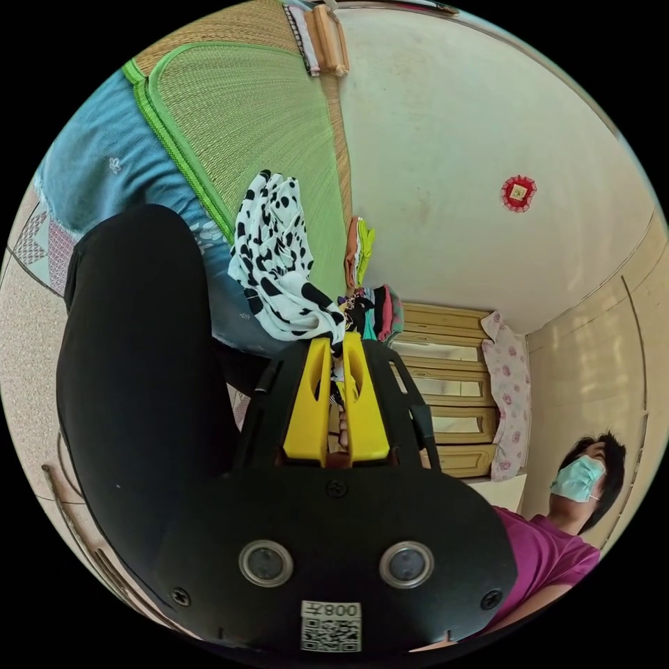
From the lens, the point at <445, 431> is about 6 ft away.
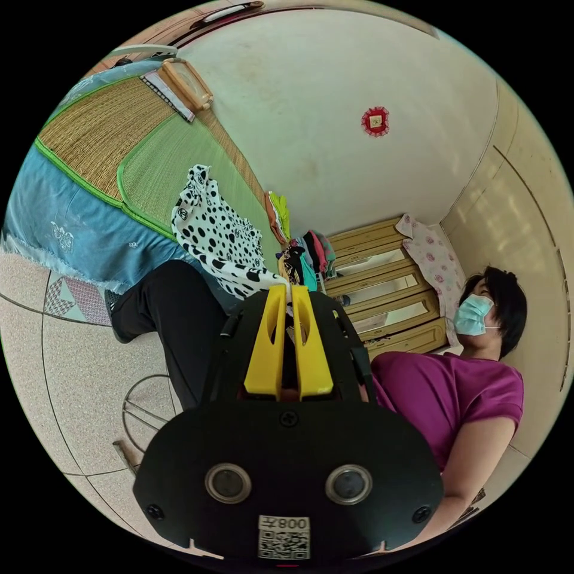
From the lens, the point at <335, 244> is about 8 ft away.
